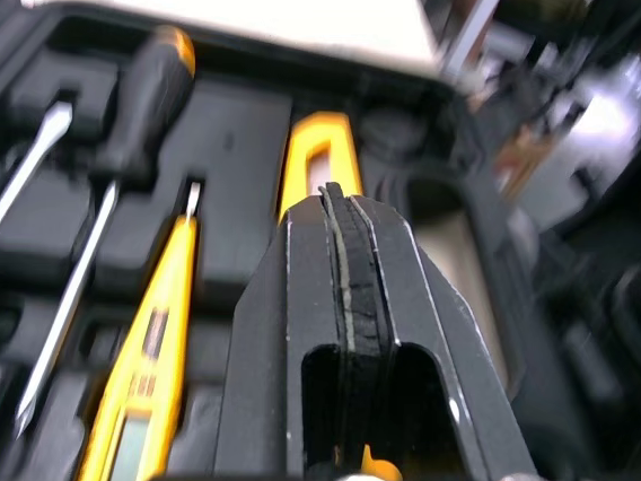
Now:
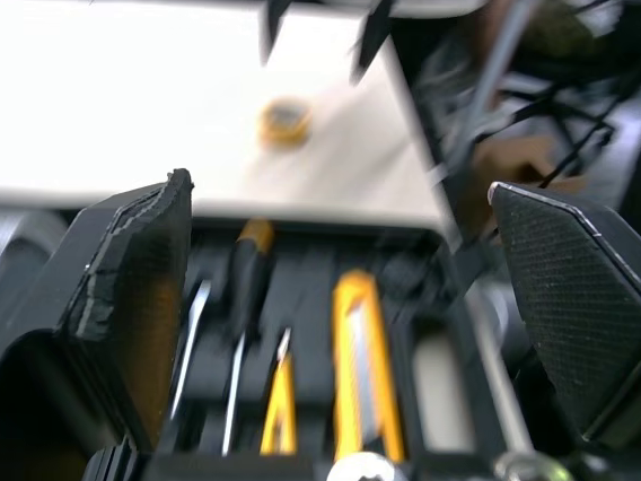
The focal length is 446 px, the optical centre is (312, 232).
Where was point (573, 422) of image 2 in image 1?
on the gripper
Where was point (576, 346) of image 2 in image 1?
on the gripper
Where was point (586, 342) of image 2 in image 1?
on the gripper
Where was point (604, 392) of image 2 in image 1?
on the gripper
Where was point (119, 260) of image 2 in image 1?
on the gripper
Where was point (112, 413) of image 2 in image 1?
on the gripper
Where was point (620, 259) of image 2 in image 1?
on the gripper
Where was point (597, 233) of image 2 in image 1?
on the gripper
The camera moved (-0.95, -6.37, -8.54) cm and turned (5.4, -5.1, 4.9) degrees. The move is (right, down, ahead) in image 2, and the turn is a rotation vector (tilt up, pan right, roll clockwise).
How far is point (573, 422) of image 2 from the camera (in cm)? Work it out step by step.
In image 1: it moves with the camera, so can't triangulate
Depth by eye ≈ 7.2 cm
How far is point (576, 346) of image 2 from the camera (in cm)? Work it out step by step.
In image 1: it moves with the camera, so can't triangulate
Depth by eye ≈ 7.1 cm
